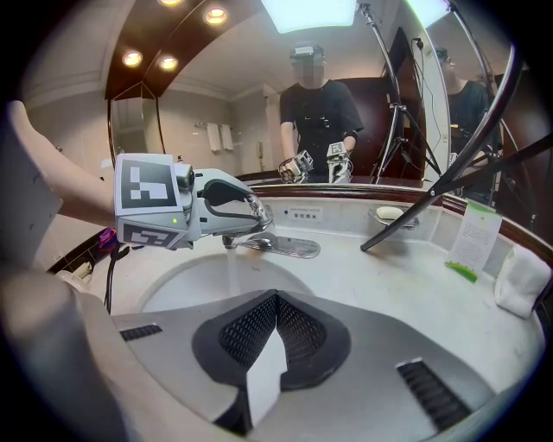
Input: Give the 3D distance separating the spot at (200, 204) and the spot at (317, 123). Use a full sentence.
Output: The real-world distance between the spot at (200, 204) and the spot at (317, 123) is approximately 0.958 m.
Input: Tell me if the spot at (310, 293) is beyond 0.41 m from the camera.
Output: No
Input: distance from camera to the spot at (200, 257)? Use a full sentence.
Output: Relative to the camera, the spot at (200, 257) sits at a depth of 0.332 m.
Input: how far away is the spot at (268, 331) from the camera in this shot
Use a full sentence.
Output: The distance from the camera to the spot at (268, 331) comes out to 0.089 m.
